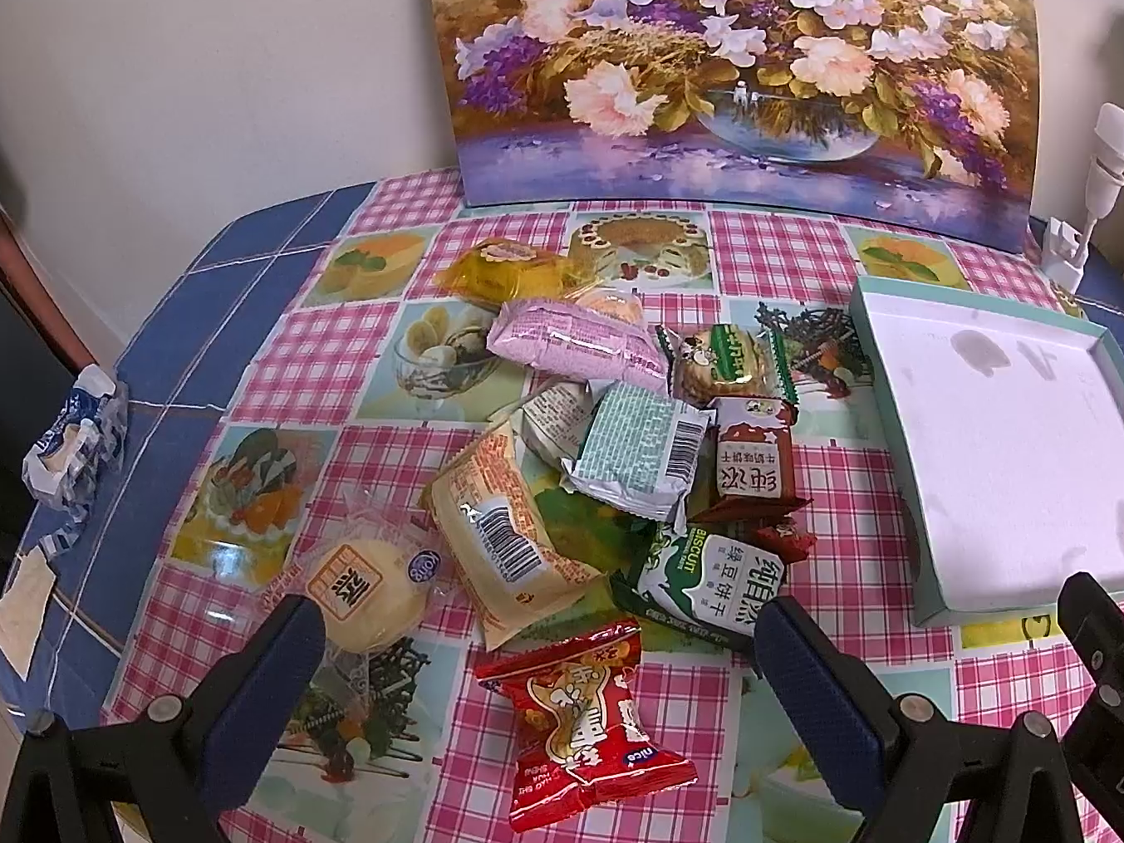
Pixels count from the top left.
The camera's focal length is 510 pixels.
Is the yellow packet @ <500, 536> nearer to the camera than the red packet @ <581, 722>, or the other way round? Answer: the red packet
the depth at the green biscuit packet @ <705, 585> in mm? Answer: 206 mm
What is the longest measurement of the pink packet @ <572, 336> in mm? Answer: 97 mm
Where along the depth axis is the pink packet @ <572, 336>, counting from the camera in mm? Answer: 263 mm
